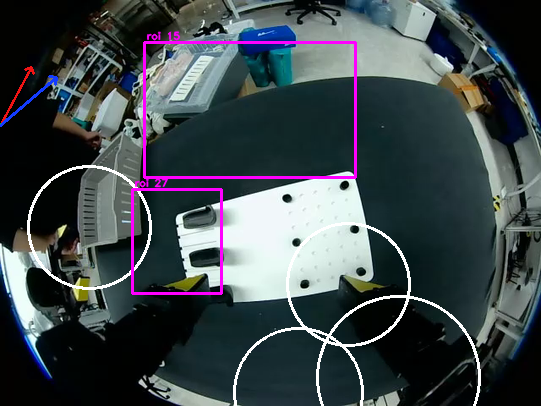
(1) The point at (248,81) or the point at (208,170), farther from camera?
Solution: point at (248,81)
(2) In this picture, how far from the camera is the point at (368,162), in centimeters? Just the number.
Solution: 23.1
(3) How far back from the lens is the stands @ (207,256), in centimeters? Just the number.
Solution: 23.2
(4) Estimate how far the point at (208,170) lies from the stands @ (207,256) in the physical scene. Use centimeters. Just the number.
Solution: 14.5
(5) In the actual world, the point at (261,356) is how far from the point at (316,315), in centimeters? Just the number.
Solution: 13.7
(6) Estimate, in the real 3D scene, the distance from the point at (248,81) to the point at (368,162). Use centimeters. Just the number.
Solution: 76.0
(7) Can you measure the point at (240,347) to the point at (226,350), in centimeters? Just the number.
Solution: 3.6
